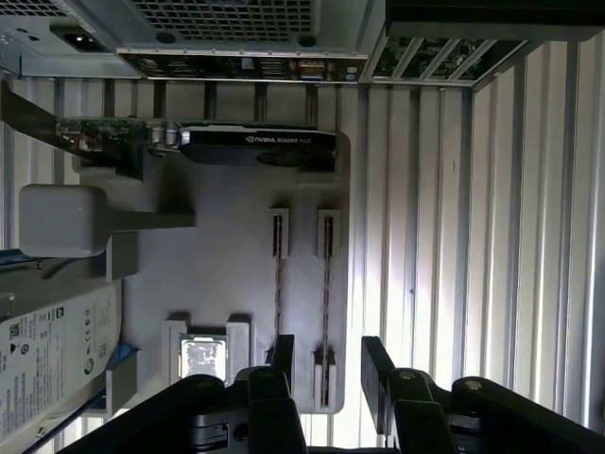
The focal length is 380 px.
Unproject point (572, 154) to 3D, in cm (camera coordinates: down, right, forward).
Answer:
(-5.9, 21.0, 28.8)

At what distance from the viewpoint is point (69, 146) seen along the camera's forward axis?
0.213 m

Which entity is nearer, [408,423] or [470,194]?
[408,423]

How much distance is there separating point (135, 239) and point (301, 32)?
0.186m

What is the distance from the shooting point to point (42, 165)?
28.7 cm

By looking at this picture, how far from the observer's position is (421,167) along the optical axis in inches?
11.26

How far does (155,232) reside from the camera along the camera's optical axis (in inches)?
11.09

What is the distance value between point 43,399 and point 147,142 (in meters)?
0.154

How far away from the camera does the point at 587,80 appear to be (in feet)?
0.936

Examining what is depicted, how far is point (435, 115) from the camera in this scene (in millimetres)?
285

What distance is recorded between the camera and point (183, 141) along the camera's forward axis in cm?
21.0

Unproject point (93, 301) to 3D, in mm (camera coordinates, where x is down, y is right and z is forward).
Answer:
(46, -139, 245)

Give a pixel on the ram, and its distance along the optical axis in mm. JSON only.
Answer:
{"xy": [326, 274], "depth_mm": 283}

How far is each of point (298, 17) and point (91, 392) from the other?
26.3 cm

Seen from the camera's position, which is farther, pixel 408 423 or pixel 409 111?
pixel 409 111

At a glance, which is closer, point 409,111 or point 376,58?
point 376,58

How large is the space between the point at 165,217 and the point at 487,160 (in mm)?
238

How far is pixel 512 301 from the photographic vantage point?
29.2 cm
